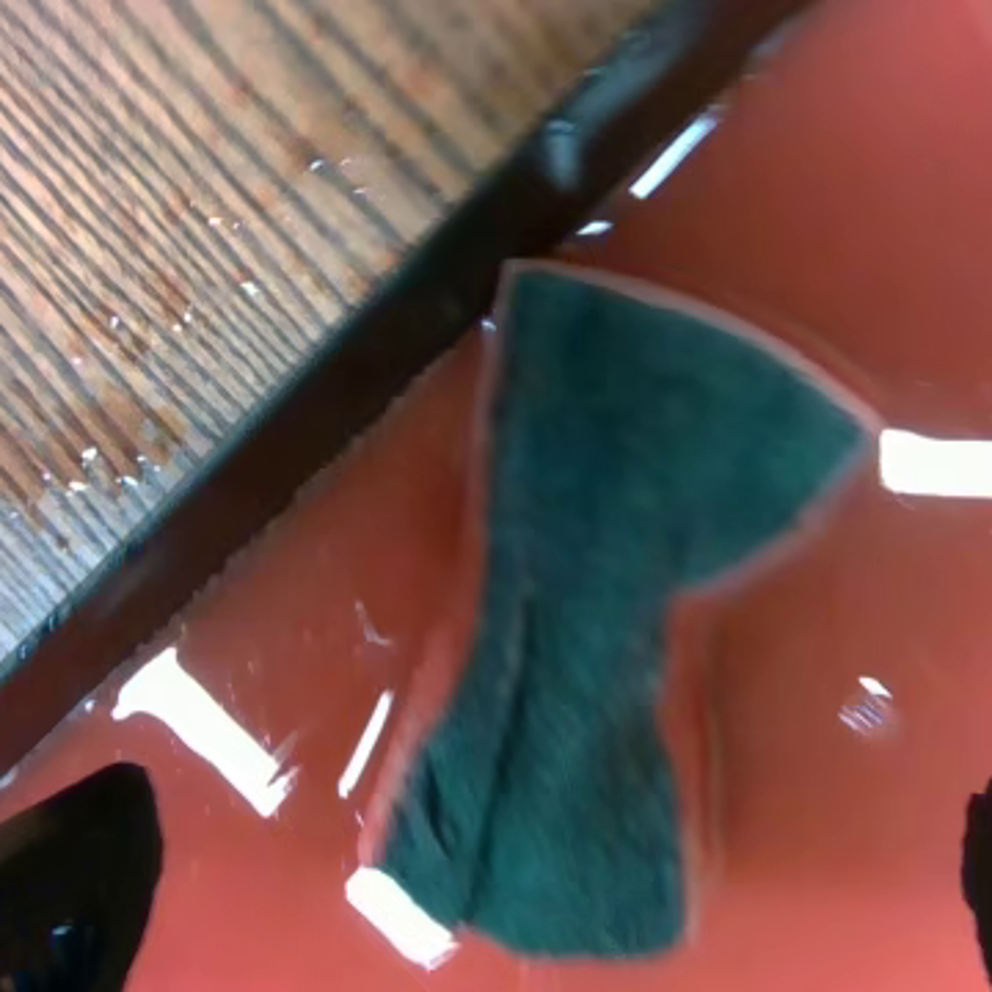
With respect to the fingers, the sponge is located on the right.
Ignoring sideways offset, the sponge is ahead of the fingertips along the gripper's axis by 3.0 centimetres.
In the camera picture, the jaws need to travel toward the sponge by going up.
